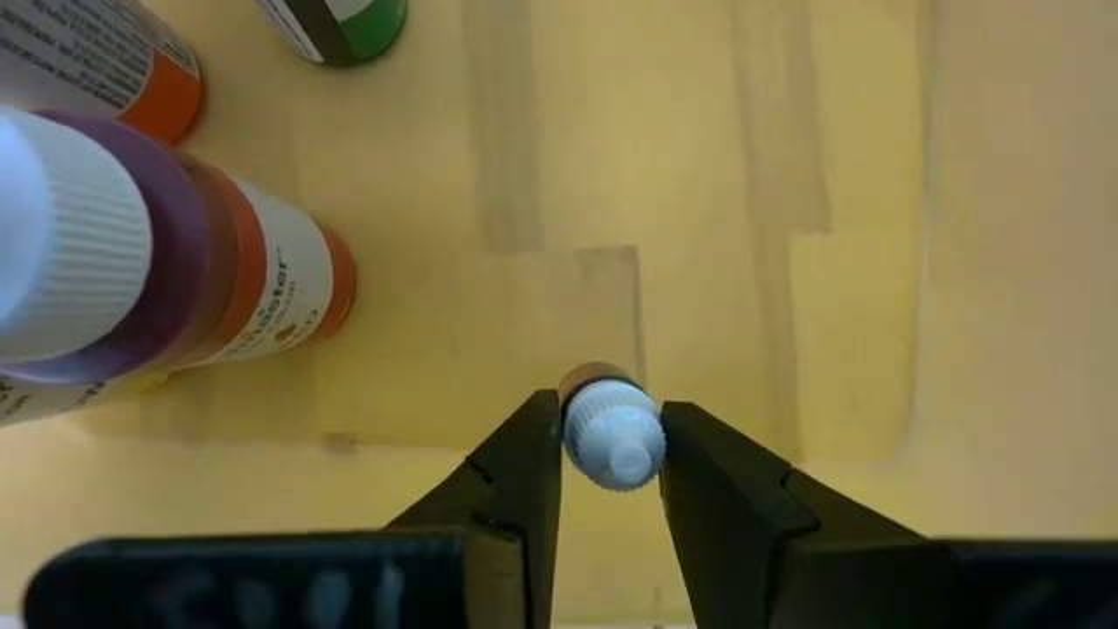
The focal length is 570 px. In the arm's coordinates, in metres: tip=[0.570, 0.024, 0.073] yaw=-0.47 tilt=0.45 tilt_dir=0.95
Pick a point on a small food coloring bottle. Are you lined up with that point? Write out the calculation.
Small food coloring bottle: at (610, 435)
Spot straight below the gripper: (616, 418)
Gap right in the picture ≈ -0.005 m
Gap up in the picture ≈ 0.000 m
Picture right, in the arm's axes = (cos(yaw), sin(yaw)) = (cos(-0.47), sin(-0.47)) = (0.892, -0.453)
Picture up, in the arm's axes = (-sin(yaw), cos(yaw)) = (0.453, 0.892)
Move = gap right * picture right + gap up * picture up = -0.005 * (0.892, -0.453) + 0.000 * (0.453, 0.892) = (-0.004, 0.002) m
Goal = tip + move = (0.570, 0.024) + (-0.004, 0.002) = (0.566, 0.026) m
Length of the move = sqrt((-0.004)^2 + 0.002^2) = 0.004 m
Lined up (within 0.02 m)? 0.004 < 0.02, so yes
